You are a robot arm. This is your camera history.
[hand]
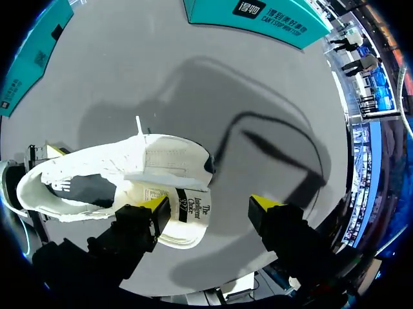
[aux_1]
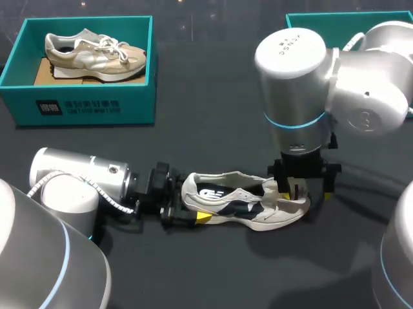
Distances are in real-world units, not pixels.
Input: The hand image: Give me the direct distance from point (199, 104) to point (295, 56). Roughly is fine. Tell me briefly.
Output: Estimated: 0.34 m.
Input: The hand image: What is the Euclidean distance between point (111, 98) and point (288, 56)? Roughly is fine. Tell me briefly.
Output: ~0.42 m
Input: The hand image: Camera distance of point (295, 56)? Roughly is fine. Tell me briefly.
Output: 0.27 m from the camera.
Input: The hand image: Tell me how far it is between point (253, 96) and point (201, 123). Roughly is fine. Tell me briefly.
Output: My estimate is 0.11 m.
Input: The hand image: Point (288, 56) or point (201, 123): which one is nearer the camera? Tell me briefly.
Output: Going with point (201, 123).
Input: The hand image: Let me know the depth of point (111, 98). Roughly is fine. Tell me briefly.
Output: Depth: 0.17 m.
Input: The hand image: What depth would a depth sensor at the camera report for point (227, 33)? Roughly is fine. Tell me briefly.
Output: It's roughly 0.21 m from the lens.
